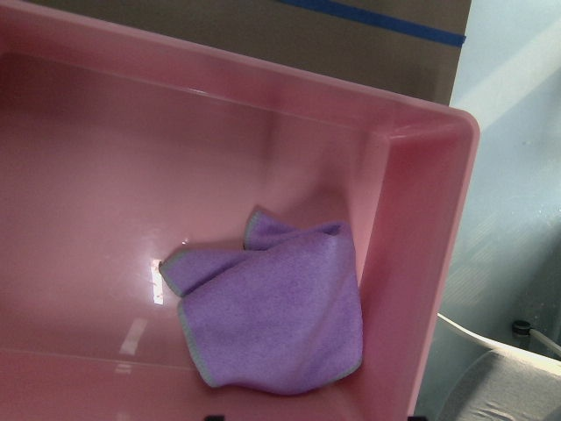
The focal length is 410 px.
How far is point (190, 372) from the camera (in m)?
0.330
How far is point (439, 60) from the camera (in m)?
0.337
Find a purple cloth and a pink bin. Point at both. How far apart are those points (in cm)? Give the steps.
Purple cloth: at (272, 316), depth ≈ 29.1 cm
Pink bin: at (145, 142), depth ≈ 30.6 cm
Difference in the image plane ≈ 15.9 cm
Depth difference = 30.6 - 29.1 = 1.5 cm
Straight-line distance = √(difference in the image plane² + depth difference²) = √(15.9² + 1.5²) = 16.0 cm
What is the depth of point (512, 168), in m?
1.264
